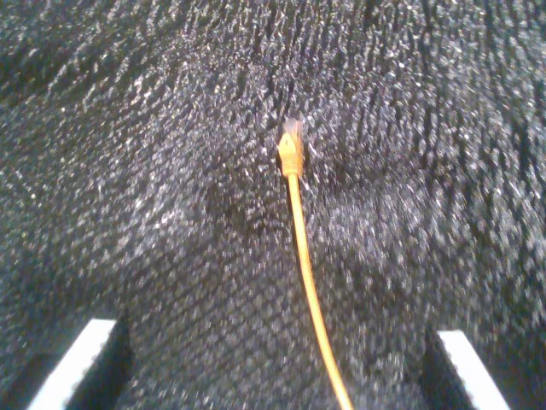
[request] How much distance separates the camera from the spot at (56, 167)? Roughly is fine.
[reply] About 33 cm.
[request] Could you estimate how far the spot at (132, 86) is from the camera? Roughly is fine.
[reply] 34 cm.
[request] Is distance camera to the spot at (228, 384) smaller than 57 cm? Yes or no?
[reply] yes
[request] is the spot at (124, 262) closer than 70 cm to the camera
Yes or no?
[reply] yes
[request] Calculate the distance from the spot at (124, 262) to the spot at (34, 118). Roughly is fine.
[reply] Around 11 cm, point to point.
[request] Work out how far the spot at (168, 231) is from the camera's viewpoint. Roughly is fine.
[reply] Somewhere near 33 cm.
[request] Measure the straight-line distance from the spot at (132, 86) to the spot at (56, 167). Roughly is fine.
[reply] Somewhere around 7 cm.
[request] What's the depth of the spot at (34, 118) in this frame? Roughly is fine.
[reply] That's 34 cm.
